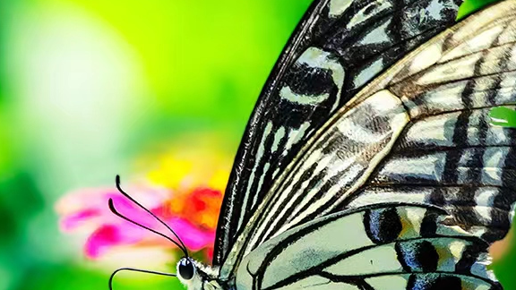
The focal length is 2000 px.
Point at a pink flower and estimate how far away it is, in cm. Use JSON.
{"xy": [161, 198], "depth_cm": 26.3}
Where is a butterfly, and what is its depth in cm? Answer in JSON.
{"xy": [390, 206], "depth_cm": 26.3}
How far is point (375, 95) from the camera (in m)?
0.255
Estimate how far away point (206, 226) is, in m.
0.263
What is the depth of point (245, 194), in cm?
25.6
